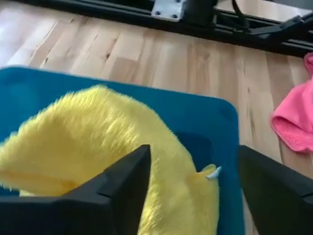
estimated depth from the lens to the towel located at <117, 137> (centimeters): 14.8
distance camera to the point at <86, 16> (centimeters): 40.4
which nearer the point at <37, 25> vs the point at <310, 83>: point at <310, 83>
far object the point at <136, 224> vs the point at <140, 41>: point at <140, 41>
